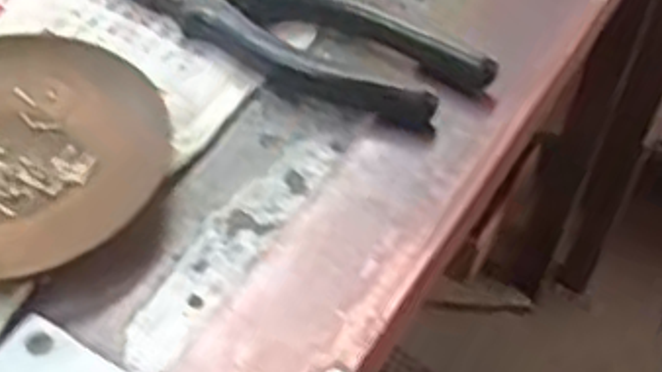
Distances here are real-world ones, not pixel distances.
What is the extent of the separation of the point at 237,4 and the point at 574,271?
2.548ft

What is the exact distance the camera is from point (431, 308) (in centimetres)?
110.4

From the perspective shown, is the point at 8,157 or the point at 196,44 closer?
the point at 8,157

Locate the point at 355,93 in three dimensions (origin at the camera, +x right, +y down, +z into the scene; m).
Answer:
(0.009, -0.036, 0.431)

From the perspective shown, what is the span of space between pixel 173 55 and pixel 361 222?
0.365ft

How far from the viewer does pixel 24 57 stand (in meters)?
0.432

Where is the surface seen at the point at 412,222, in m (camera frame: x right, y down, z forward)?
(0.029, 0.013, 0.400)

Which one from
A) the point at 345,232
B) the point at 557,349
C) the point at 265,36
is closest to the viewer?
the point at 345,232

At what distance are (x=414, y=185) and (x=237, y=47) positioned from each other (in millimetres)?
92

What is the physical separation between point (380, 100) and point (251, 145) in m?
0.052

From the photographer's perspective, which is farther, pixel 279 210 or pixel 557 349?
pixel 557 349

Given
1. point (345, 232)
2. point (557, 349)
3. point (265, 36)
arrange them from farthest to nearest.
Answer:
point (557, 349), point (265, 36), point (345, 232)

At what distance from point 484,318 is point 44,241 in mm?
795

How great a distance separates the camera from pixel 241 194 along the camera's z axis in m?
0.407

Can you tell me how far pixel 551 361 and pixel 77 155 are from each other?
805mm

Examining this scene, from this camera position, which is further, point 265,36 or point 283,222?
point 265,36

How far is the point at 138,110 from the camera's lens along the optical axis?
0.415m

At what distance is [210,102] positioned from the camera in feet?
1.419

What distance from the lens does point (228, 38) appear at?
0.446 meters

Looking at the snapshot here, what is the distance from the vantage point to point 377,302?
37.3cm

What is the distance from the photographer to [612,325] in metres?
1.160

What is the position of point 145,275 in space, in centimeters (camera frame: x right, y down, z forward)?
(-6.2, 3.0, 37.9)

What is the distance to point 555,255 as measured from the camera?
1.154 metres
